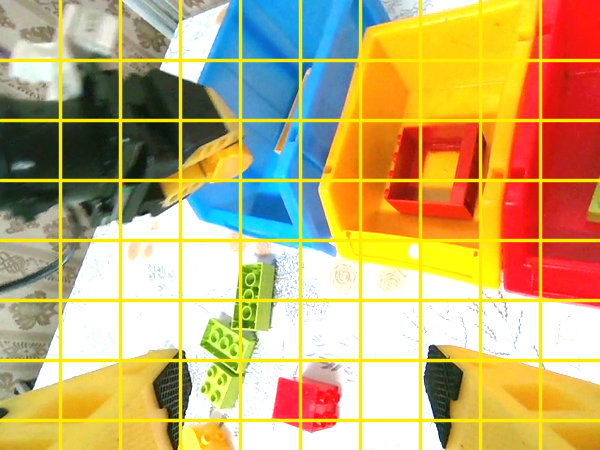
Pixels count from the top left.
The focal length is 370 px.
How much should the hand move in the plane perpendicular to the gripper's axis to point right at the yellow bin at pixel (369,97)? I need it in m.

right by 0.053 metres, then up by 0.041 metres

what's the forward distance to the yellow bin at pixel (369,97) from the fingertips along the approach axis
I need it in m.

0.232 metres

